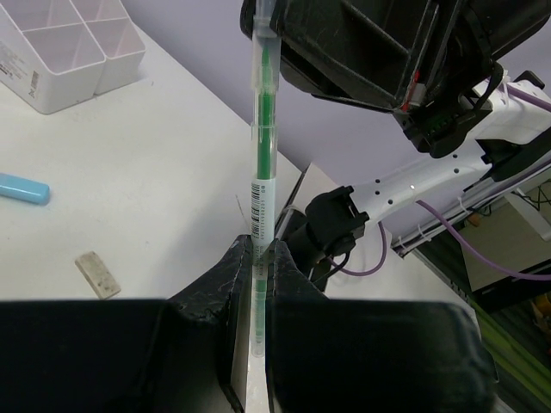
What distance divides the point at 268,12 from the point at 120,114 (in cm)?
49.0

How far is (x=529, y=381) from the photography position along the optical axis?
273.7 cm

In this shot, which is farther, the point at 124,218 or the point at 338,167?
the point at 338,167

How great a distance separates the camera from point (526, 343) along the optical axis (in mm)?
3141

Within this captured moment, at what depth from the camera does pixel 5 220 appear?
13.41 inches

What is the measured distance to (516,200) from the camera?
685 millimetres

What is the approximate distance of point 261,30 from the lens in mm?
107

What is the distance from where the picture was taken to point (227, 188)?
58.0cm

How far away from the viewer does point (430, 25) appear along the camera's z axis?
0.151 m

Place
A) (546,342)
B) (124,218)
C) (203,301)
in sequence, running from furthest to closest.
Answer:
(546,342) > (124,218) > (203,301)

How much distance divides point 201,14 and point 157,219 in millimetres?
470

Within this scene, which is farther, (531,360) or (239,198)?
(531,360)

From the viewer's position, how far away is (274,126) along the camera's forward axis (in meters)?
0.118

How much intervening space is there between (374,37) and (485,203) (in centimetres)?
67.0

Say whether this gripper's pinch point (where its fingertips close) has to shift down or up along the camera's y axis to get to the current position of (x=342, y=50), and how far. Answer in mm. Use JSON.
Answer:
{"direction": "up", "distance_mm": 77}

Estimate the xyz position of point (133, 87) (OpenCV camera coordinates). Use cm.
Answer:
(-24.5, -21.1, 57.8)

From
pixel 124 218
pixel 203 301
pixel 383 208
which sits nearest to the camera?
pixel 203 301

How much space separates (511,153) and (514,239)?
9.318 feet

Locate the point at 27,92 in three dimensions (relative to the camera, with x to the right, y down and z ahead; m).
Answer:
(-0.313, -0.148, 0.421)

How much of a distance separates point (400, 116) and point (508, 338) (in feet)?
11.519

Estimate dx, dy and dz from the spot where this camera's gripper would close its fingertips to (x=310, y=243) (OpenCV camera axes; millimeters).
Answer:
(59, 34, 367)

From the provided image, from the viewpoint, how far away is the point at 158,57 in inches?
26.62

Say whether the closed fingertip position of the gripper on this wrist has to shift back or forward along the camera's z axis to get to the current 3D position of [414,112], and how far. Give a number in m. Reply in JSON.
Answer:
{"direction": "forward", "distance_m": 0.133}

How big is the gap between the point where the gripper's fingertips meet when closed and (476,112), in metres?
0.238

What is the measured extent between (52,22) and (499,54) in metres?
0.534

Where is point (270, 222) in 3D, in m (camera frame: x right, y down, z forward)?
(-0.002, 0.005, 0.132)

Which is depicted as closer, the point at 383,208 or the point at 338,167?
the point at 383,208
